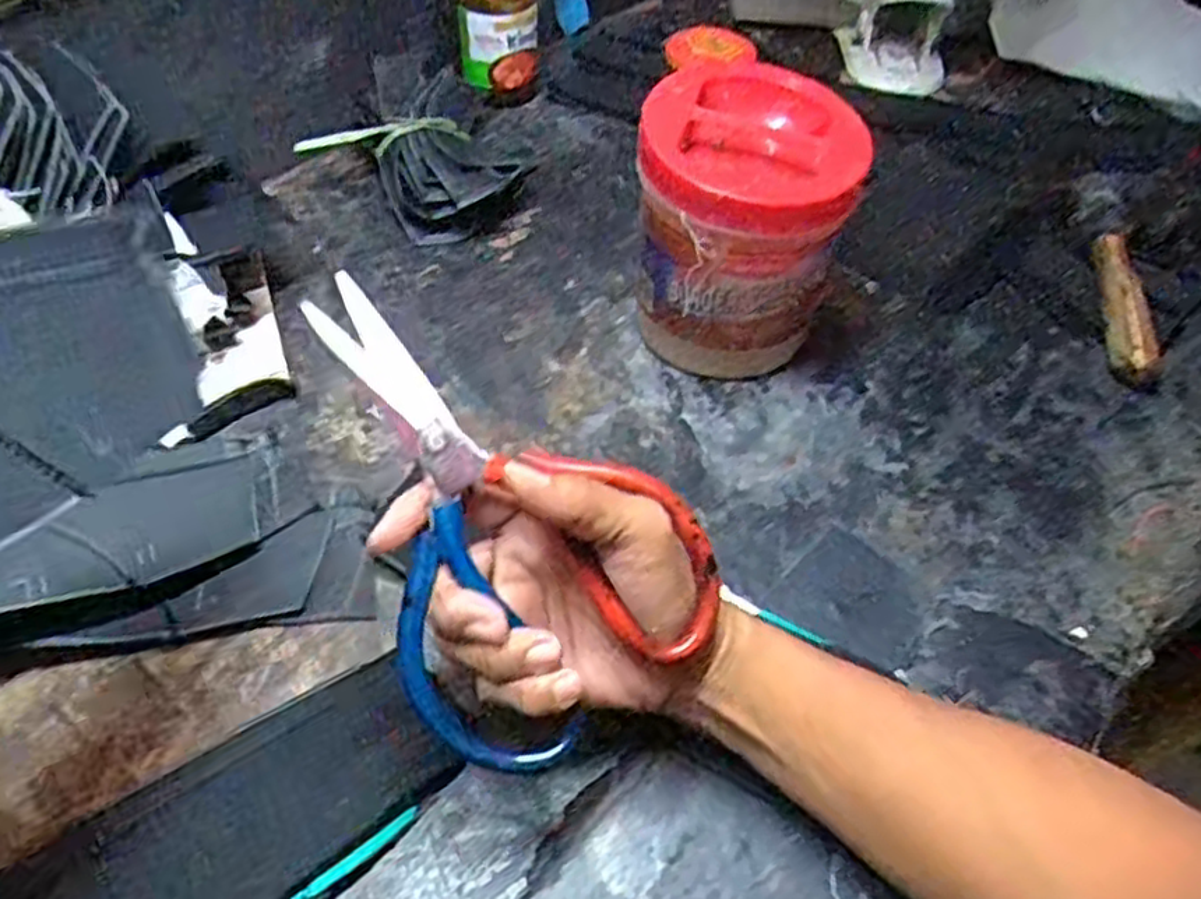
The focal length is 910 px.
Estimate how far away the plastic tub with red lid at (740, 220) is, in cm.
51.7
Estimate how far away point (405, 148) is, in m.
0.622
